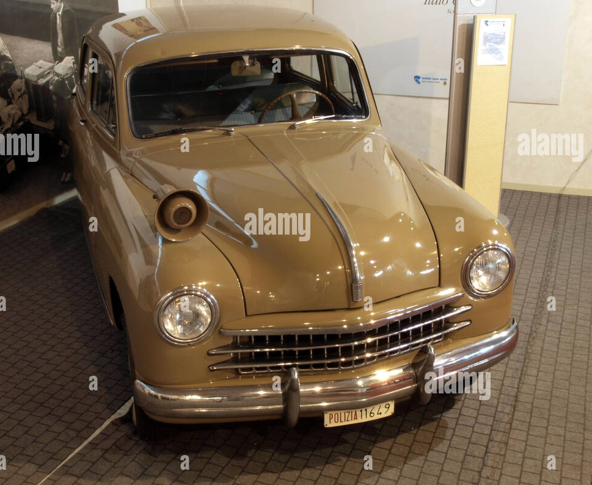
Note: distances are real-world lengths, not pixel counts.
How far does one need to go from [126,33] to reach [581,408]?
3256 millimetres

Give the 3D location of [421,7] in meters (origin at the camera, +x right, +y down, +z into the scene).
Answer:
(1.17, -2.19, 6.62)

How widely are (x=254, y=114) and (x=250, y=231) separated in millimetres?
1155

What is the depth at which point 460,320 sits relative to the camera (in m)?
3.15

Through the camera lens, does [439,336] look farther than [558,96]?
No

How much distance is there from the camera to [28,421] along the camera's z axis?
343cm

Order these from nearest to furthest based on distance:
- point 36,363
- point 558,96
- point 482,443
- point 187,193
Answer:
point 187,193
point 482,443
point 36,363
point 558,96

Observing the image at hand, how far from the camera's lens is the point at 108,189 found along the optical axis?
353cm

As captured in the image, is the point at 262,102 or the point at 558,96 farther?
the point at 558,96

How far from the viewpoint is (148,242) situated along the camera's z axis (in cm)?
290

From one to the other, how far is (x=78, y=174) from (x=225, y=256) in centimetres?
206

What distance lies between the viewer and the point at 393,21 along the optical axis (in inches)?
266

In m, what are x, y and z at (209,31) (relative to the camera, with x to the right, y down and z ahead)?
(-0.49, -1.19, 3.96)

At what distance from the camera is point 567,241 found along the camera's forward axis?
556 centimetres

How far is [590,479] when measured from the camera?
3.08 m

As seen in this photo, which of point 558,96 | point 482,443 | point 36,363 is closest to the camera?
point 482,443

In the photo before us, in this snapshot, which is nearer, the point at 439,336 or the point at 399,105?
the point at 439,336

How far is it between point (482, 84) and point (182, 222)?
3.37 m

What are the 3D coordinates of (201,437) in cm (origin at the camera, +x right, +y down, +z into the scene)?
(-46, 94, 336)

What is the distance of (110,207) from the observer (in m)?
3.38

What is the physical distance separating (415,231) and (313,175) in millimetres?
592

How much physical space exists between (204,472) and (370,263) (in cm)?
121

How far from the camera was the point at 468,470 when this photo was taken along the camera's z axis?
3138mm
